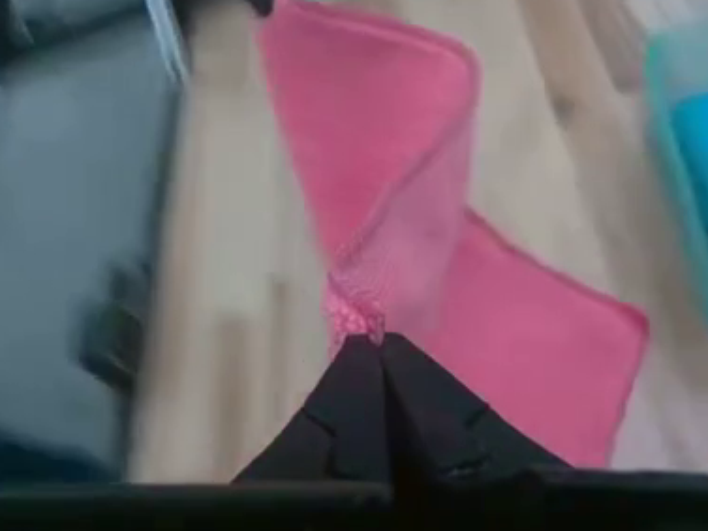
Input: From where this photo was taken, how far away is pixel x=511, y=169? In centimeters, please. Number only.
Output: 43.2
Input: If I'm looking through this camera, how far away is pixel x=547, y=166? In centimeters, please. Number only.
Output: 42.5
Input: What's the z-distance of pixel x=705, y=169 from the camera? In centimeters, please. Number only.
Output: 35.5
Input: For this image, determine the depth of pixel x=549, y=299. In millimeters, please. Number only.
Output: 361
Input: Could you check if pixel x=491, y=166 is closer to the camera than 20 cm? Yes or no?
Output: no
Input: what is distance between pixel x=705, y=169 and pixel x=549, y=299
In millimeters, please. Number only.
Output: 112
